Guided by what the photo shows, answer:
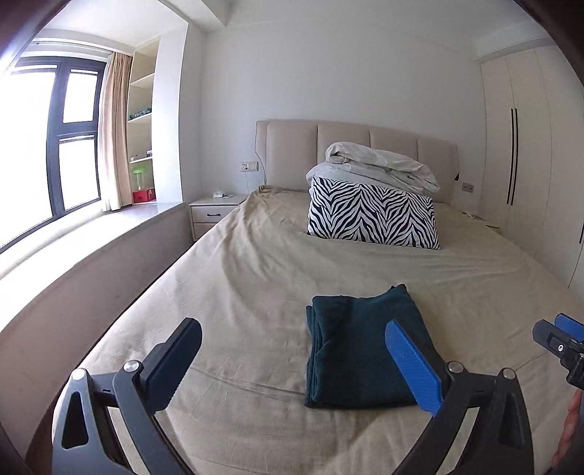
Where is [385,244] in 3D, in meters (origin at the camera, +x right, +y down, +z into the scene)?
(0.373, -0.029, 0.840)

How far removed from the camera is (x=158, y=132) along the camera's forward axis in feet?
5.242

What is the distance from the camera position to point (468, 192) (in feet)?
5.840

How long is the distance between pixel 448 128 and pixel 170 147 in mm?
2669

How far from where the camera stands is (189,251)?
73.6 centimetres

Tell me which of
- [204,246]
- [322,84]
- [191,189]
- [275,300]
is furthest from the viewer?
[191,189]

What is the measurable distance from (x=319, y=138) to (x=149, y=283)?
5.727 feet

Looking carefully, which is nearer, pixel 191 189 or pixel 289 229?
pixel 289 229

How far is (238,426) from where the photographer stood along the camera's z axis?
0.229 metres

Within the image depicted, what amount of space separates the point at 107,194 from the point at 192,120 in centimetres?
117.3

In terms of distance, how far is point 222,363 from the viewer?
328mm

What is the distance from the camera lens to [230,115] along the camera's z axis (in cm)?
181.3

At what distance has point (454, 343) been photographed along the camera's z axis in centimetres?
35.4

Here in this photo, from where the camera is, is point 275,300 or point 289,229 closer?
point 275,300

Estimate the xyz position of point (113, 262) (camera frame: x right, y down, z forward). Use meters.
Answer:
(-1.060, 0.062, 1.014)

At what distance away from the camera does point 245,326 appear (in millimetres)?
417

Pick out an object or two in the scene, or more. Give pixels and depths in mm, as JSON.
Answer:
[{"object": "bundled white duvet", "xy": [376, 166], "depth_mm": 996}, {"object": "zebra-striped pillow", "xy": [372, 216], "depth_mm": 876}, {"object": "dark teal knitted garment", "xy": [360, 351], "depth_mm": 336}, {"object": "beige bed sheet", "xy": [256, 292], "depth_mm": 530}, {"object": "nightstand", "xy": [215, 214], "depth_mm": 1811}]

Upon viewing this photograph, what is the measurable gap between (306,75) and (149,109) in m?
1.563
